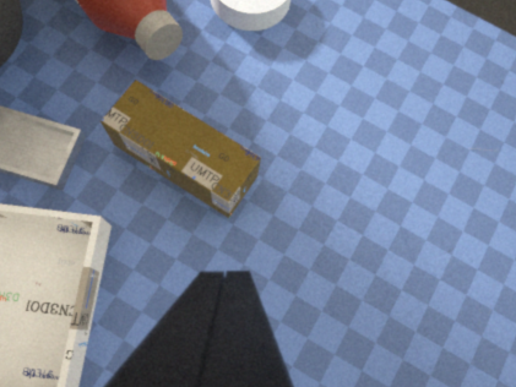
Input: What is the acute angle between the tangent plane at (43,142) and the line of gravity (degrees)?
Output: 90 deg.
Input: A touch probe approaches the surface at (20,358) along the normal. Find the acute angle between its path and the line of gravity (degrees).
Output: 0 deg.
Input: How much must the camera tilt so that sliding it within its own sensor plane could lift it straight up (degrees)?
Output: 71 deg.
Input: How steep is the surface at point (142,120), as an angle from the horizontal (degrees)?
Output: 0 deg.
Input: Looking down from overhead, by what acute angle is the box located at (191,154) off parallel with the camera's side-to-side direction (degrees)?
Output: 33 deg.
